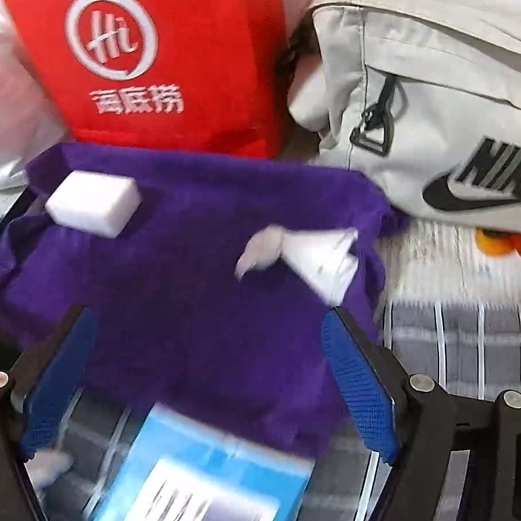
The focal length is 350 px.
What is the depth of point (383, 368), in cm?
7.5
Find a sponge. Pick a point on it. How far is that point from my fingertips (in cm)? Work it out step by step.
Where the fingertips would meet: at (212, 313), depth ≈ 12.9 cm
Sponge: at (88, 202), depth ≈ 30.5 cm
Forward = object depth − fingertip depth = 30.5 − 12.9 = 17.6 cm
Right of the fingertips ≈ -11.0 cm
Down from the fingertips ≈ -4.9 cm
Total distance = √(forward² + right² + down²) = √(17.6² + (-11.0)² + (-4.9)²) = 21.3 cm
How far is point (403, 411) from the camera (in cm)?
6.1
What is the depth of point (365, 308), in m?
0.199
